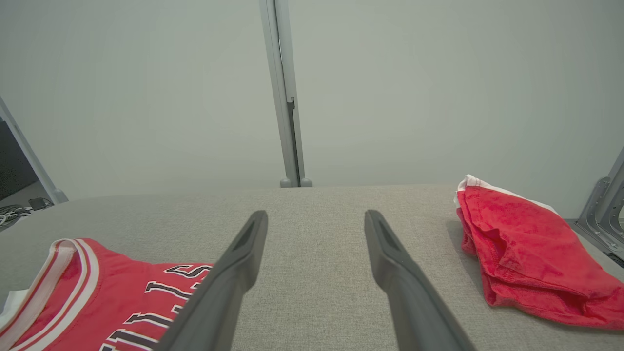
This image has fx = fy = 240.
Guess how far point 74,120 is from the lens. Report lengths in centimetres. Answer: 80.6 cm
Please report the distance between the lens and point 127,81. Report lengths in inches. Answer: 28.7 in
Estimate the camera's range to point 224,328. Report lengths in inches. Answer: 2.5 in
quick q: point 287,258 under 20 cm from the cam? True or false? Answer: false
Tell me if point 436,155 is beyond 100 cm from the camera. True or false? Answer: false
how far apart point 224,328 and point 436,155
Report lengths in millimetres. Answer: 811 mm
